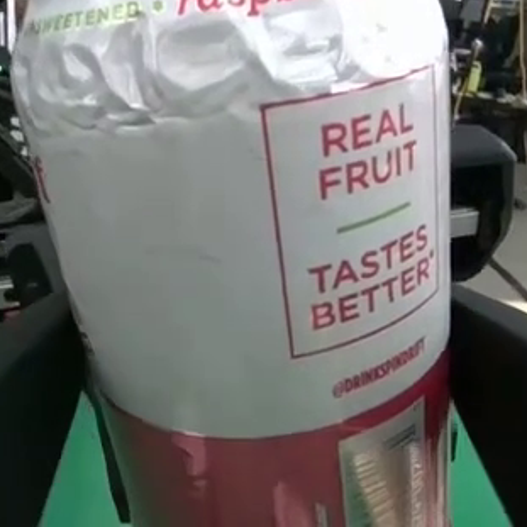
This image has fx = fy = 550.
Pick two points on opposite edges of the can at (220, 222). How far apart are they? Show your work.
True size ≈ 6.0 cm
Edges: (49, 224), (448, 220)
Size in pixels = √((448 - 49)² + (224 - 220)²) = 399 px
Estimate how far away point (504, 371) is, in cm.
8.3
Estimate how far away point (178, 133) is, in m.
0.066
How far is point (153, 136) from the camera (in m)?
0.067
